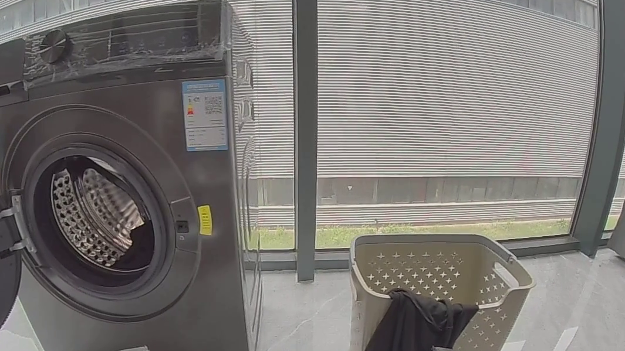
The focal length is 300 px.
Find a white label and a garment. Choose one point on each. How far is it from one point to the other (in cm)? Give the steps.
White label: pixel (205, 96), depth ≈ 45.3 cm
Garment: pixel (416, 325), depth ≈ 48.4 cm
Gap in the image plane ≈ 52.1 cm
Depth gap = 48.4 - 45.3 = 3.1 cm
Total distance = √(gap in the image plane² + depth gap²) = √(52.1² + 3.1²) = 52.2 cm
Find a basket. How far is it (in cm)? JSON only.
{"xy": [467, 269], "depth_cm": 73.4}
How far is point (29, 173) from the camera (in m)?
0.501
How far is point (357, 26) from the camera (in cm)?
98.4
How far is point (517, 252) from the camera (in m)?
1.228
